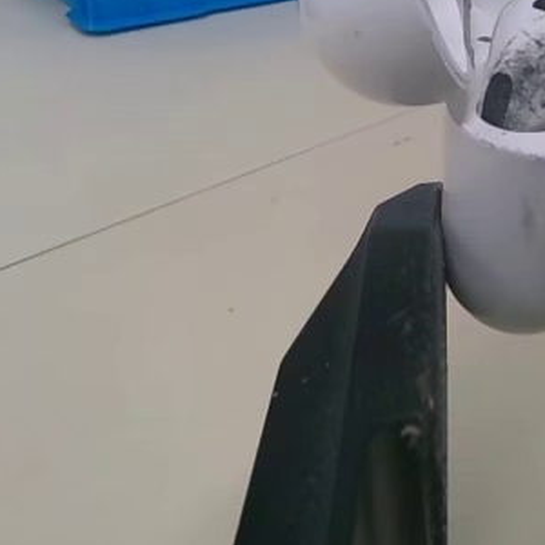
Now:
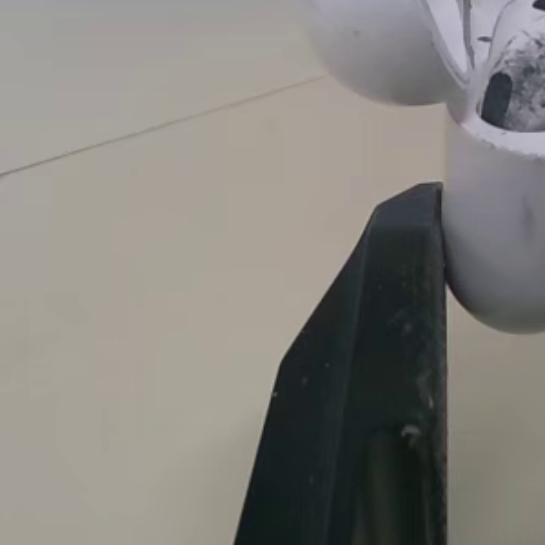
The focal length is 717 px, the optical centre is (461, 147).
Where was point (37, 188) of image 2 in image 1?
[33, 283]
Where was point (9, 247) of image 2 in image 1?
[8, 353]
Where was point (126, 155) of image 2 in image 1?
[124, 241]
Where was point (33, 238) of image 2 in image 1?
[33, 341]
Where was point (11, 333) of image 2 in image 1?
[16, 451]
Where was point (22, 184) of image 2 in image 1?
[18, 280]
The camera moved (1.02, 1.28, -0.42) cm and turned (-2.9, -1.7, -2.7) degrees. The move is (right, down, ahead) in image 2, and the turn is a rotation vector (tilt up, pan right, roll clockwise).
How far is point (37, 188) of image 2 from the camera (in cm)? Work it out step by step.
In image 1: (33, 283)
Lens distortion: too large to triangulate
Estimated depth ≈ 25.2 cm
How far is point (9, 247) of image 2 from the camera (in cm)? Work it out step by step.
In image 1: (8, 353)
Lens distortion: too large to triangulate
Estimated depth ≈ 22.4 cm
